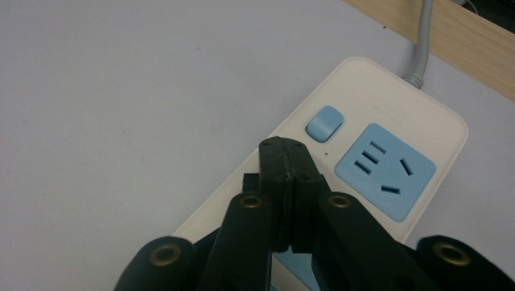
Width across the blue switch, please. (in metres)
0.012 m
